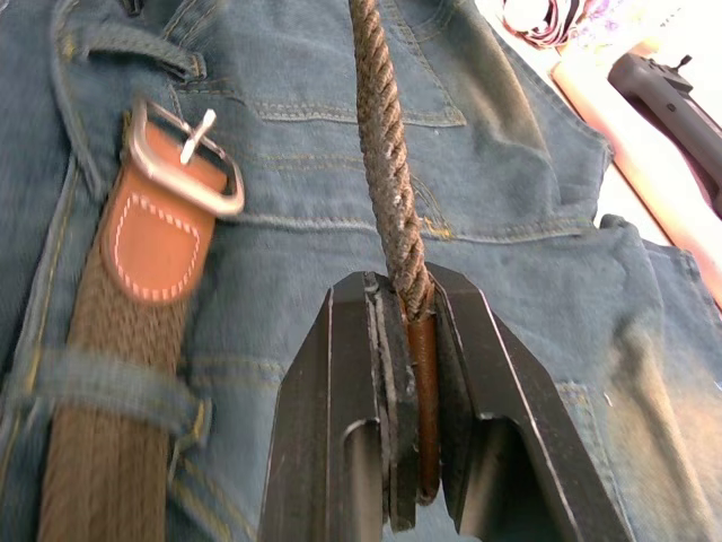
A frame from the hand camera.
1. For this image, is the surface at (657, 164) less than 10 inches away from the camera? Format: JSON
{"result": false}
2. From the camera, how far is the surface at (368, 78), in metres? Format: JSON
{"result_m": 0.087}
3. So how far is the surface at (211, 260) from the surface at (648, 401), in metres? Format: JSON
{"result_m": 0.232}
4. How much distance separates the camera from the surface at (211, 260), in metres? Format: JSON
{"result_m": 0.152}
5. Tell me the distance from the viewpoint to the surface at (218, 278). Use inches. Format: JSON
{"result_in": 5.9}
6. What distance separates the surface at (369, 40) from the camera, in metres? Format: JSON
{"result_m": 0.089}
